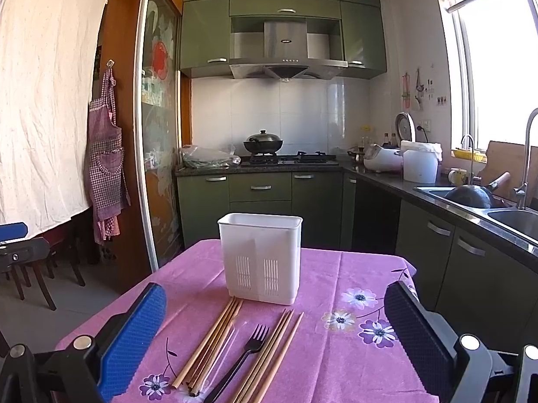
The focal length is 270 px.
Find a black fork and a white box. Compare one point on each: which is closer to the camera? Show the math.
Black fork: at (255, 342), depth: about 38.5 cm
White box: at (260, 246), depth: about 45.6 cm
Compare the depths: 38.5 < 45.6
Answer: black fork
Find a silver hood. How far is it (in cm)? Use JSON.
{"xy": [285, 60], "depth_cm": 182.9}
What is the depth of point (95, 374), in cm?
6.1
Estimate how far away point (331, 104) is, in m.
2.368
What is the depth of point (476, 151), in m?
1.153
